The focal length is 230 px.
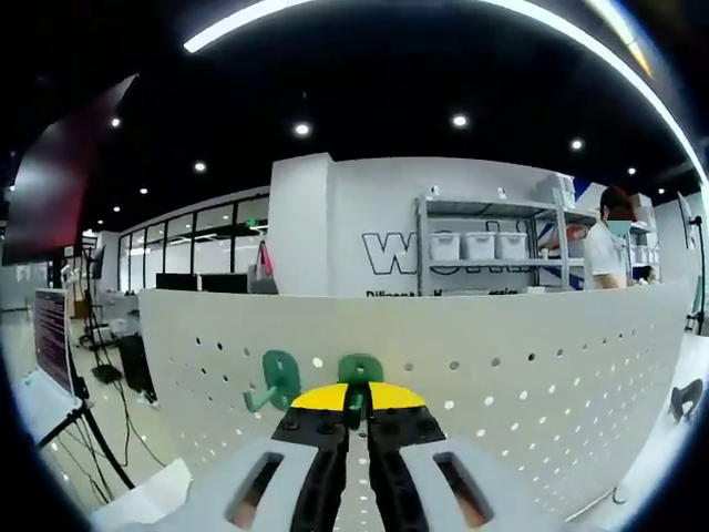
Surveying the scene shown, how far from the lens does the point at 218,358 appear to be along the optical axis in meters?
0.14

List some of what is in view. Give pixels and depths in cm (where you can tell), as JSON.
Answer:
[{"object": "white perforated mounting plate", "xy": [532, 388], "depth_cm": 10.5}, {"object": "green hook", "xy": [358, 372], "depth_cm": 12.4}, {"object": "person", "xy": [607, 239]}]

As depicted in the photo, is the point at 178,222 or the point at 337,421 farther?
the point at 178,222

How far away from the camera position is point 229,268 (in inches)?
130.19

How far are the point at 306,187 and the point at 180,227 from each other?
10.325 ft

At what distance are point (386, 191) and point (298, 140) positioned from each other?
1354mm

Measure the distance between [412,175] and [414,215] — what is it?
491mm

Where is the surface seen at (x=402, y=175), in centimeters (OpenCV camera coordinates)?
(51.0, -113.9, 250.5)

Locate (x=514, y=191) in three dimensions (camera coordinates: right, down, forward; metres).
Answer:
(1.898, -1.012, 2.259)

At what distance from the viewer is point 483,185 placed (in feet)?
7.66

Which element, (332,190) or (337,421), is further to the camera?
(332,190)

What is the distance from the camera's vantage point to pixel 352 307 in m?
0.12

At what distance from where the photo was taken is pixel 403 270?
8.181 feet

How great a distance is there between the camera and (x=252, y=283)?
7.560 ft

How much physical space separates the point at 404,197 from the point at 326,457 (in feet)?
8.72

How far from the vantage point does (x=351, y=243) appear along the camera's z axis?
2586mm

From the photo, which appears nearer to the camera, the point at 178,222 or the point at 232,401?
the point at 232,401

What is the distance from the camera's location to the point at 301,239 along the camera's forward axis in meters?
2.43
